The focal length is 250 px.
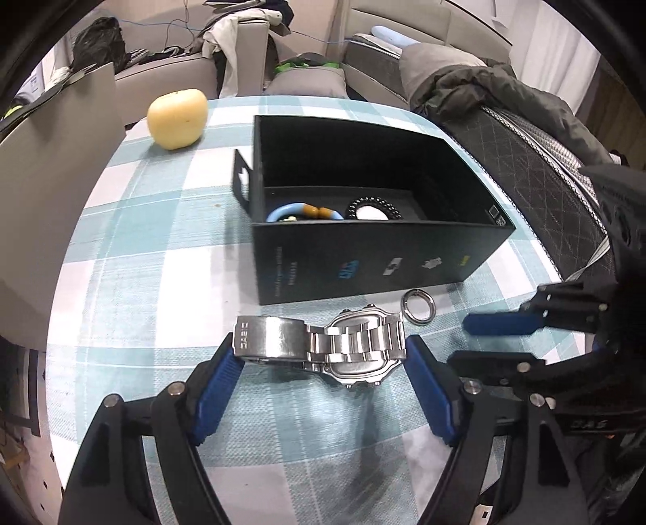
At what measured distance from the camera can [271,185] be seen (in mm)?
209

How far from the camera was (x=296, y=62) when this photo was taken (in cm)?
111.2

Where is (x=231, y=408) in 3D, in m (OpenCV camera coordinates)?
(-0.050, 0.073, 0.116)

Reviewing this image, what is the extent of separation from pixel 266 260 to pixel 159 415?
80 millimetres

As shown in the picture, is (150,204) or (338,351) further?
(150,204)

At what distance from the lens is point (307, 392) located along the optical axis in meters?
0.129

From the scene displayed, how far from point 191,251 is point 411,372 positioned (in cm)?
16.1

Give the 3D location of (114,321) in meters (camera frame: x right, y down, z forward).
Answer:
(-0.142, 0.031, 0.123)

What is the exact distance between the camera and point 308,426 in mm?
119

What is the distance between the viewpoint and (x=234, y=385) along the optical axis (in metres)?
0.095

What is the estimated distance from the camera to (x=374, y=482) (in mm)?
104

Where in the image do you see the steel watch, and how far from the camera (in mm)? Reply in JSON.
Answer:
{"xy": [323, 343], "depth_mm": 115}

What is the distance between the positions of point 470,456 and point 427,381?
0.132 feet

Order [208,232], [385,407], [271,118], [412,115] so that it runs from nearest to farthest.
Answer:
[385,407] → [271,118] → [208,232] → [412,115]

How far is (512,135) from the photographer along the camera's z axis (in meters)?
0.448

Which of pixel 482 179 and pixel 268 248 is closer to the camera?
pixel 268 248

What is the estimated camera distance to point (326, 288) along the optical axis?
0.150m

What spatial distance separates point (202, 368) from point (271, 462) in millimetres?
70
